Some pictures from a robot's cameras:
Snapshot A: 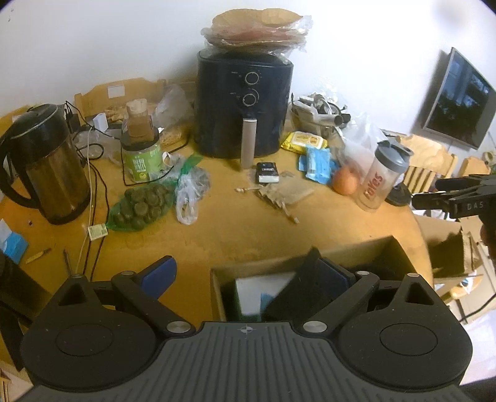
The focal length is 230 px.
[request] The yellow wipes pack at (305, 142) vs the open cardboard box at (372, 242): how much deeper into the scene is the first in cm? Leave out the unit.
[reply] 39
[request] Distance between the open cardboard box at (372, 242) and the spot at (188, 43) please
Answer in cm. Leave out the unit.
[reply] 82
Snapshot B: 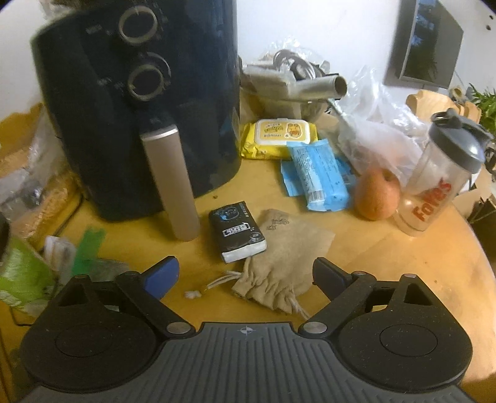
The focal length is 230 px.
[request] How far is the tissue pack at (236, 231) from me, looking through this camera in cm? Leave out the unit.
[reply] 24
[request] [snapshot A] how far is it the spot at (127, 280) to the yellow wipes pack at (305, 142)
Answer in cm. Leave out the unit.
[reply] 65
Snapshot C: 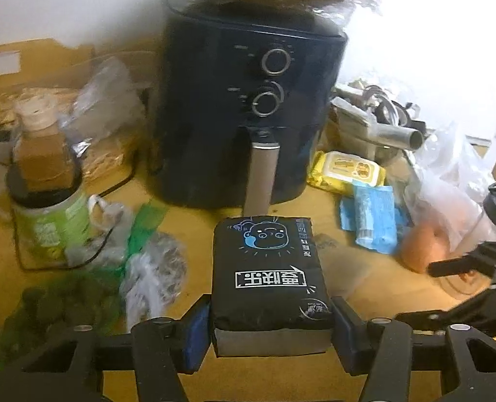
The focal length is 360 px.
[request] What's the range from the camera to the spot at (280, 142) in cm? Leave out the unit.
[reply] 45
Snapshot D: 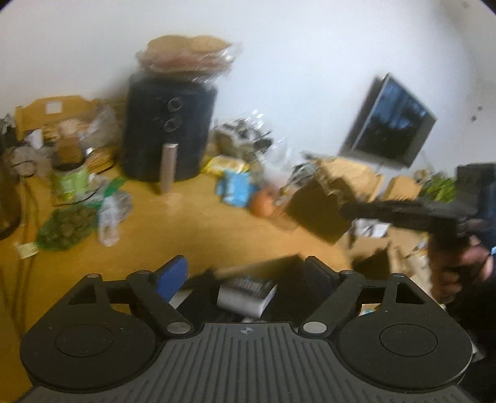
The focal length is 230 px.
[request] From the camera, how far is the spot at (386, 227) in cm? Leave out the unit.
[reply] 84
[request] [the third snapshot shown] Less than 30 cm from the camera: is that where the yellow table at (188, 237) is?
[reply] No
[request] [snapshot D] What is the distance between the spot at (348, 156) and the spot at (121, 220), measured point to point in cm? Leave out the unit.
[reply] 134
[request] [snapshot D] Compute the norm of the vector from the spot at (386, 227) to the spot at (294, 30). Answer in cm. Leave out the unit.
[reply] 92
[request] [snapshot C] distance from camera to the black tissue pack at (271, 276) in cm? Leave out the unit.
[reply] 13
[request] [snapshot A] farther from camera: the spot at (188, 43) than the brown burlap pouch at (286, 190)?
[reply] Yes
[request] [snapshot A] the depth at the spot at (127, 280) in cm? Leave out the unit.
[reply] 8
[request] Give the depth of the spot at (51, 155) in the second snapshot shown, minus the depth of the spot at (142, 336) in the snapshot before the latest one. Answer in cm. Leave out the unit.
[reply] 22
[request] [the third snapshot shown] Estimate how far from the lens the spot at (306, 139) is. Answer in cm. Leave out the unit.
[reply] 47
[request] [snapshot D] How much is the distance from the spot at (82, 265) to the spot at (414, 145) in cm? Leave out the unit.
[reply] 205
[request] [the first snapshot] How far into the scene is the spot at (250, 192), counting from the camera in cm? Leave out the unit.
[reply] 54
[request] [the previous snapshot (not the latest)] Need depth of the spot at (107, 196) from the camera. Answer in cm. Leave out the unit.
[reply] 50
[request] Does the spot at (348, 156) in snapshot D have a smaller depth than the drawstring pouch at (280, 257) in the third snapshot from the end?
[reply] No
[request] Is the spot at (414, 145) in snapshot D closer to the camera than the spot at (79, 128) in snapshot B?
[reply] No
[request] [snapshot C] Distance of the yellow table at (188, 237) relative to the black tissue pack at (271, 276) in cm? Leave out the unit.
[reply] 35
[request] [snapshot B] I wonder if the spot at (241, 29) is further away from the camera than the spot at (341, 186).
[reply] Yes
